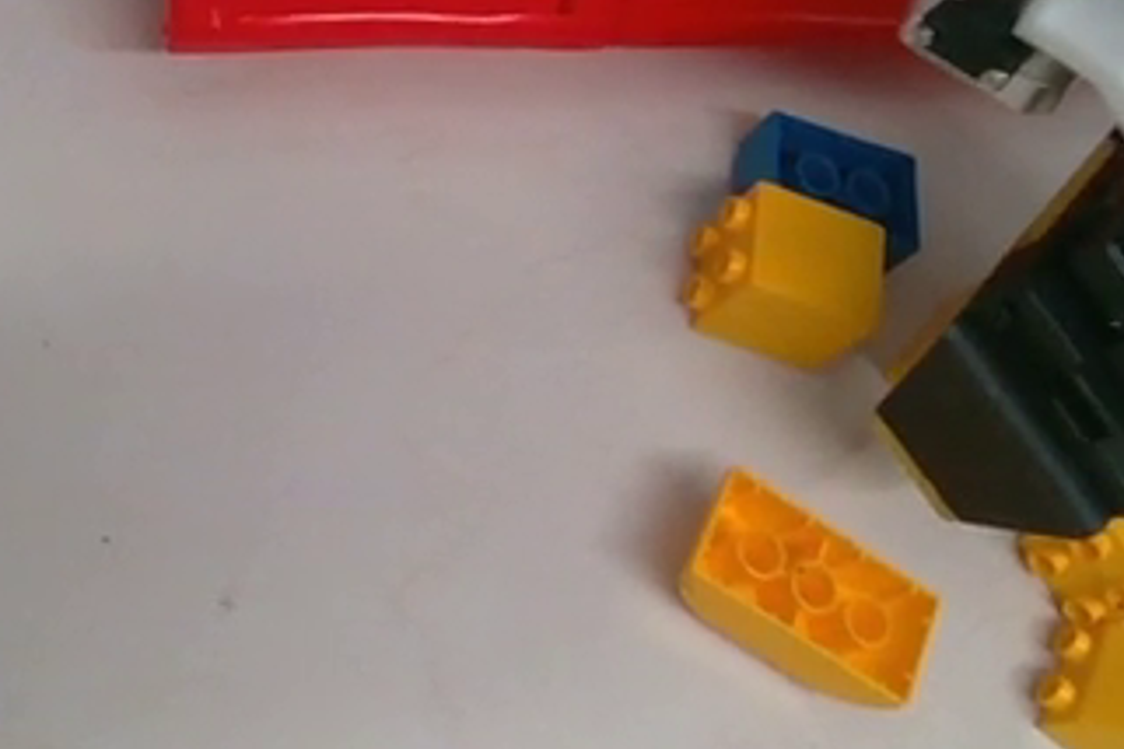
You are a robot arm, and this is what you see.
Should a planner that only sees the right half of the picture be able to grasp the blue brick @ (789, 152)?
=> yes
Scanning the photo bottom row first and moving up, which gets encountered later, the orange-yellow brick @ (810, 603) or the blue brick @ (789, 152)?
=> the blue brick
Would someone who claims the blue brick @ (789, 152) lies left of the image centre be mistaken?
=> yes
